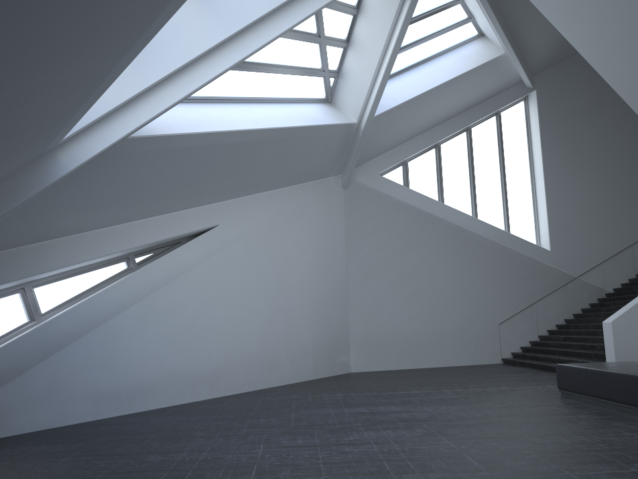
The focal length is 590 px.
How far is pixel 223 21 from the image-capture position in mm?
9521

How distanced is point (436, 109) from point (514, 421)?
12805 mm

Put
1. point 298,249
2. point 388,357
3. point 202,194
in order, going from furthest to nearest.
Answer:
point 388,357
point 298,249
point 202,194

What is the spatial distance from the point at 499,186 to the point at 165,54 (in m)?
14.8

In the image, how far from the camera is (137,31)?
4.62 meters

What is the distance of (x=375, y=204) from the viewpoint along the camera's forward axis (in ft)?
61.2

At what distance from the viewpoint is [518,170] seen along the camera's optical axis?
21.3m

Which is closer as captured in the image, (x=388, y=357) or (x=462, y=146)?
(x=388, y=357)

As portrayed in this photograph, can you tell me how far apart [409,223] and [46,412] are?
41.3ft

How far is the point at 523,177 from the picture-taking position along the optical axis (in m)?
21.3

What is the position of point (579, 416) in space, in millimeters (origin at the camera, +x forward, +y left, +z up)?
(8224, -3625, -2468)

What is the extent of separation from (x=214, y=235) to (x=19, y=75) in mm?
9244

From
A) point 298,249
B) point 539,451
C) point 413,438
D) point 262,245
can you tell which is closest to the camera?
point 539,451

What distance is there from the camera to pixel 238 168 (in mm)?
12986

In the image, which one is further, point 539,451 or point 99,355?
point 99,355

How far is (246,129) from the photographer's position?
1220 centimetres

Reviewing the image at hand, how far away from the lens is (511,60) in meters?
19.5

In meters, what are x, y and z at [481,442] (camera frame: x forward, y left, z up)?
(6.73, -1.85, -2.30)

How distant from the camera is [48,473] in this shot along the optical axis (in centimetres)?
597

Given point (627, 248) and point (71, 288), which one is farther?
point (627, 248)

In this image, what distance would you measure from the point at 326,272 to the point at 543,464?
37.7 feet

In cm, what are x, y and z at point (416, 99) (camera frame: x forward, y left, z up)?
(1773, -292, 418)

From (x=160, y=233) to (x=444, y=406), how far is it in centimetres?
618
